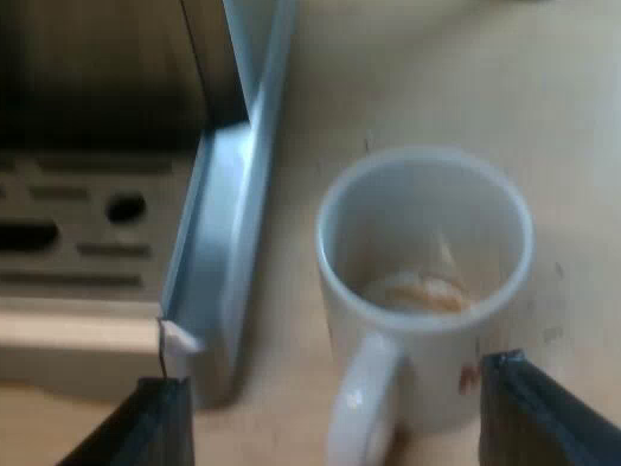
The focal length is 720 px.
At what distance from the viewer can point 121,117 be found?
0.371 m

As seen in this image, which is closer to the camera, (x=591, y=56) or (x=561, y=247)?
(x=561, y=247)

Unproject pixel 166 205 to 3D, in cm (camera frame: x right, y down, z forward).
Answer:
(-6.7, -1.3, 34.0)

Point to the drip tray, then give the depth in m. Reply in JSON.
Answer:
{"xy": [49, 237], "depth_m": 0.337}

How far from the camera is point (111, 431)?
3.96 inches

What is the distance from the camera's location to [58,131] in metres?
0.374

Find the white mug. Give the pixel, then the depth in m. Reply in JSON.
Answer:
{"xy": [422, 279], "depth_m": 0.360}

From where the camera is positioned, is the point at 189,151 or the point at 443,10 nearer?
the point at 189,151

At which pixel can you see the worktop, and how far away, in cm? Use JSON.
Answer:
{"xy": [594, 136], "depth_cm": 42.3}

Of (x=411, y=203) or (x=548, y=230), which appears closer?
(x=411, y=203)

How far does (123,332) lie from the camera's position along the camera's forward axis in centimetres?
30.4

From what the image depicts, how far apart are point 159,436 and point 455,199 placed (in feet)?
0.722

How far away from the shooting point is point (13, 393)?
35.3cm

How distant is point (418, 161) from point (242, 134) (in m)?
0.110

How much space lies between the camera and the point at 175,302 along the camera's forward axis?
0.309 m

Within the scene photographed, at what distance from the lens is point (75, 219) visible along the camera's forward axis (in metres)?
0.340

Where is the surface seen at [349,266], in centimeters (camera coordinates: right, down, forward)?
(1.7, 1.5, 32.0)

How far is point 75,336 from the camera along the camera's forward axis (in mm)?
307

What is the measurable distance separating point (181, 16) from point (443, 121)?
7.15 inches

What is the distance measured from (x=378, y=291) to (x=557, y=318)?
8.8 cm
